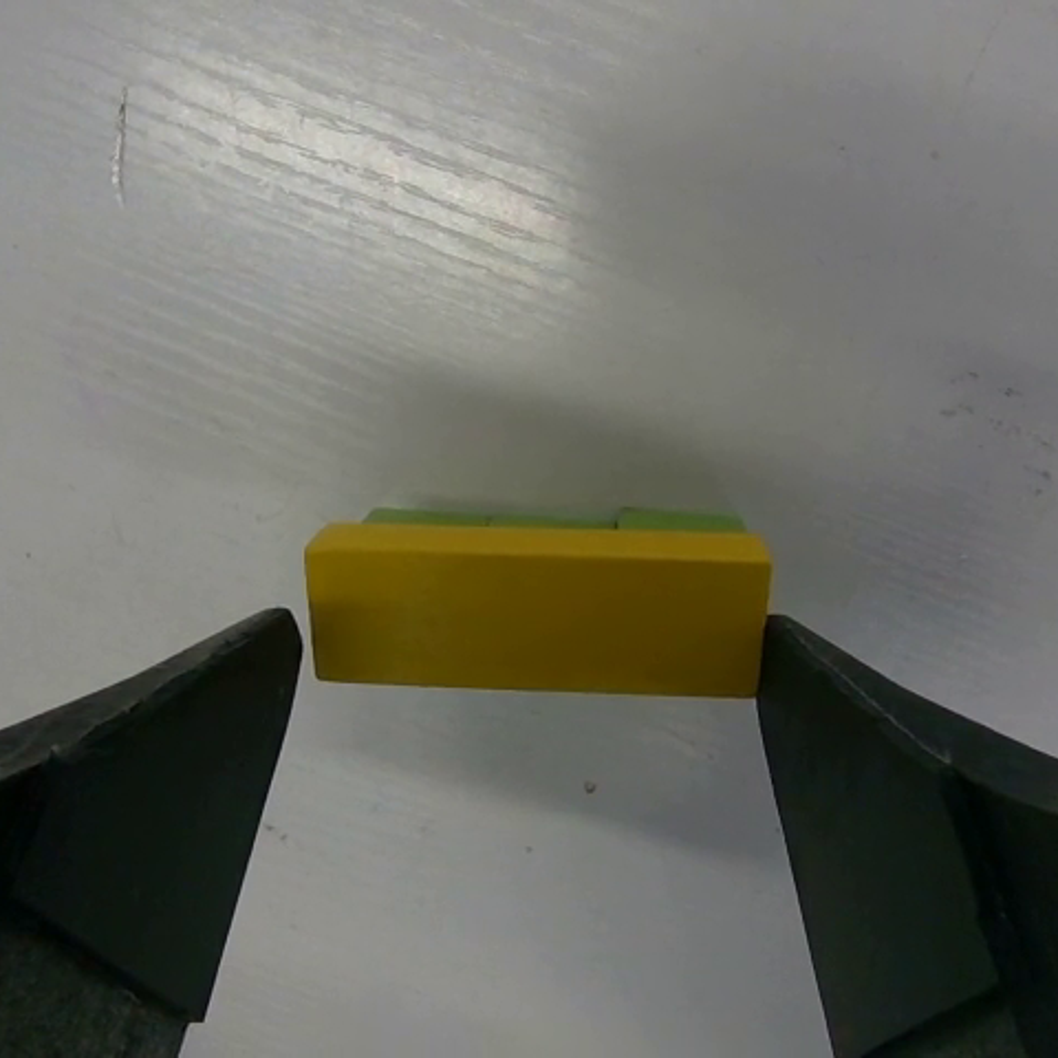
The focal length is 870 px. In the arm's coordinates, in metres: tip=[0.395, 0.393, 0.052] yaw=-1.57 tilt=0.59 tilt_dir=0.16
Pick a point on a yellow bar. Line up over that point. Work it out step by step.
Yellow bar: pixel (536, 607)
Where the gripper would land: (521, 633)
Offset right in the picture ≈ 0.003 m
Offset up in the picture ≈ 0.007 m
Picture right, in the arm's axes = (cos(yaw), sin(yaw)) = (cos(-1.57), sin(-1.57)) = (0.001, -1.000)
Picture up, in the arm's axes = (-sin(yaw), cos(yaw)) = (1.000, 0.001)
Move = offset right * picture right + offset up * picture up = 0.003 * (0.001, -1.000) + 0.007 * (1.000, 0.001) = (0.007, -0.003) m
New position = tip + move = (0.395, 0.393) + (0.007, -0.003) = (0.402, 0.390) m
Length of the move = sqrt(0.007^2 + (-0.003)^2) = 0.008 m
Lined up already (within 0.02 m)? 0.008 < 0.02, so yes
